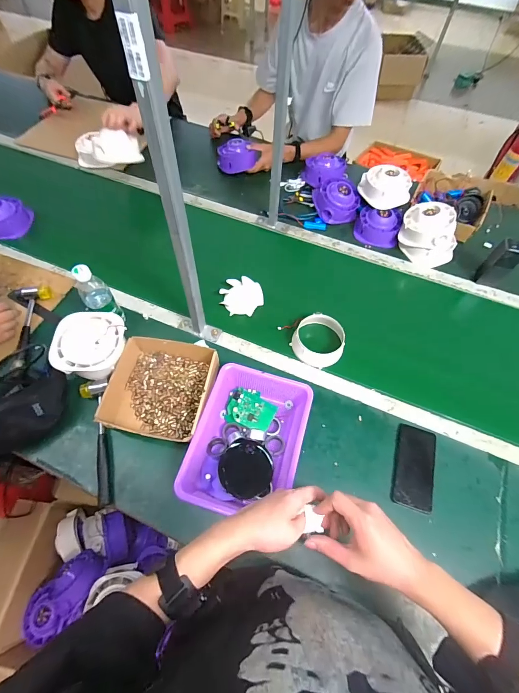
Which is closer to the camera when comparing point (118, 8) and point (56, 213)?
point (118, 8)

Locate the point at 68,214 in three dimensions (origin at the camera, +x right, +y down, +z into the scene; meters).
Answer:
(-0.638, -0.442, 1.039)

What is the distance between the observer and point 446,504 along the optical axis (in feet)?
1.931

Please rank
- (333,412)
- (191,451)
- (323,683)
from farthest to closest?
(333,412) > (191,451) > (323,683)

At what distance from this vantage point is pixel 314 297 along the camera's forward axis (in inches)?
36.30

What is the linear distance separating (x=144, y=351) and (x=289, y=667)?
605 mm

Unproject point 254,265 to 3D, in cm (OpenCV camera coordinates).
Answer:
(-1.2, -21.4, 82.2)

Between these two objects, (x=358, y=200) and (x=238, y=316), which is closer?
(x=238, y=316)

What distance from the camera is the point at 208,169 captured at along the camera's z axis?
1126mm

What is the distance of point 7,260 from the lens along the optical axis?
0.842m

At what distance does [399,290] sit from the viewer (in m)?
1.036

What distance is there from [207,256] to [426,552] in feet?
2.590

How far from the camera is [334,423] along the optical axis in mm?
683

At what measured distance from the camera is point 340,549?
36.2cm

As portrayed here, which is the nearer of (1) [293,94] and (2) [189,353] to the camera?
(2) [189,353]

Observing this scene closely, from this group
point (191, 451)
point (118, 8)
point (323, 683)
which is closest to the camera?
point (323, 683)

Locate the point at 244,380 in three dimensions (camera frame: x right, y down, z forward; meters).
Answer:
(-0.034, 0.074, 0.687)

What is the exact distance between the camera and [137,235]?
40.26 inches

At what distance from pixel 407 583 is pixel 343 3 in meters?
1.321

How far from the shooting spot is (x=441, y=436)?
0.655m

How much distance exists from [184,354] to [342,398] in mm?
380

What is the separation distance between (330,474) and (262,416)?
7.01 inches

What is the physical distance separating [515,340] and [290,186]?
0.820m
